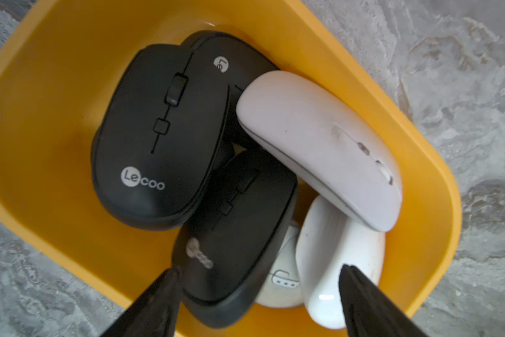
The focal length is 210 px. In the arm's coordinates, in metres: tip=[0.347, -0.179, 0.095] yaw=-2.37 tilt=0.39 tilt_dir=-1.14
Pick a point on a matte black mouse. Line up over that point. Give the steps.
Matte black mouse: pixel (235, 238)
Where the gripper would land: (257, 261)
Error right in the picture ≈ -0.010 m
Error up in the picture ≈ 0.007 m
Picture right, in the arm's axes = (cos(yaw), sin(yaw)) = (cos(-2.37), sin(-2.37)) = (-0.717, -0.697)
Picture up, in the arm's axes = (-sin(yaw), cos(yaw)) = (0.697, -0.717)
Move = error right × picture right + error up × picture up = -0.010 × (-0.717, -0.697) + 0.007 × (0.697, -0.717) = (0.012, 0.002) m
Target = tip + move = (0.347, -0.179) + (0.012, 0.002) = (0.359, -0.177) m
Length of the move = √(0.012² + 0.002²) = 0.012 m
Already lined up (within 0.02 m)? 0.012 < 0.02, so yes
